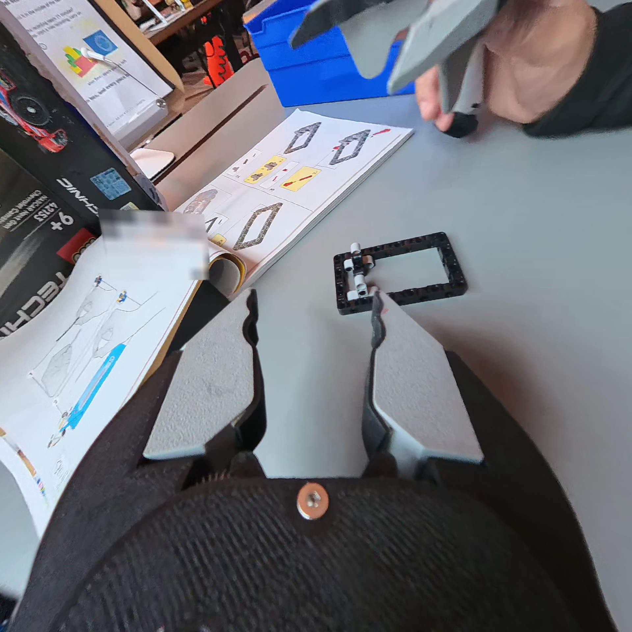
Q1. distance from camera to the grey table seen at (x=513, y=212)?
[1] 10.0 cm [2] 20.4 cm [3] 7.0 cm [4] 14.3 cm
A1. 2

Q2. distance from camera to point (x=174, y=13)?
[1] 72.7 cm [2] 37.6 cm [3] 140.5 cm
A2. 3

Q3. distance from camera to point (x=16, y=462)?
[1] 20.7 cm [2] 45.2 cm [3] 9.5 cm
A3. 1

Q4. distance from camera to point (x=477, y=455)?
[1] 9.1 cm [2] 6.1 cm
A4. 2

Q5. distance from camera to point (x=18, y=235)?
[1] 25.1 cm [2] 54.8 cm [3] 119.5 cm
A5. 1

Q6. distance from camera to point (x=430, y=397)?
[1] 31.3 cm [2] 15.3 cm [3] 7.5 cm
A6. 3

